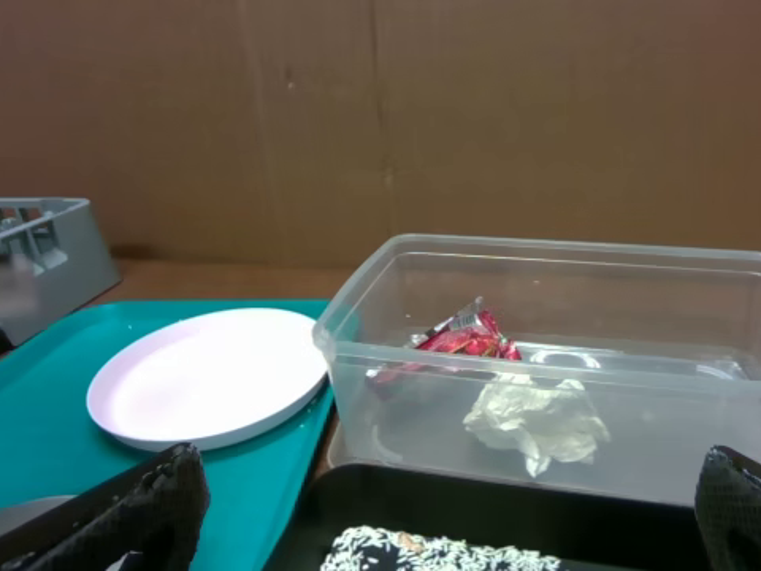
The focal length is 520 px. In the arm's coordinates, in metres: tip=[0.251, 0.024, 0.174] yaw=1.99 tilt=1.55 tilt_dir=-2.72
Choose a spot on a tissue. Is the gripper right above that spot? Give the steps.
Tissue: pixel (539, 421)
Going straight down, the gripper lands: below the image
Error right in the image ≈ 0.048 m
Error up in the image ≈ 0.162 m
Image right, in the arm's axes = (cos(yaw), sin(yaw)) = (cos(1.99), sin(1.99)) = (-0.407, 0.913)
Image up, in the arm's axes = (-sin(yaw), cos(yaw)) = (-0.913, -0.407)
Move = error right * image right + error up * image up = 0.048 * (-0.407, 0.913) + 0.162 * (-0.913, -0.407) = (-0.167, -0.022) m
Target = tip + move = (0.251, 0.024) + (-0.167, -0.022) = (0.084, 0.002) m
Length of the move = sqrt((-0.167)^2 + (-0.022)^2) = 0.168 m
Lined up (within 0.02 m)? 0.168 >= 0.02, so no
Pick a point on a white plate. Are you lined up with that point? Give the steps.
White plate: pixel (219, 375)
Going straight down, the gripper lands: below the image
Error right in the image ≈ -0.199 m
Error up in the image ≈ 0.283 m
Image right, in the arm's axes = (cos(yaw), sin(yaw)) = (cos(1.99), sin(1.99)) = (-0.407, 0.913)
Image up, in the arm's axes = (-sin(yaw), cos(yaw)) = (-0.913, -0.407)
Move = error right * image right + error up * image up = -0.199 * (-0.407, 0.913) + 0.283 * (-0.913, -0.407) = (-0.177, -0.297) m
Target = tip + move = (0.251, 0.024) + (-0.177, -0.297) = (0.074, -0.273) m
Length of the move = sqrt((-0.177)^2 + (-0.297)^2) = 0.346 m
Lined up (within 0.02 m)? 0.346 >= 0.02, so no
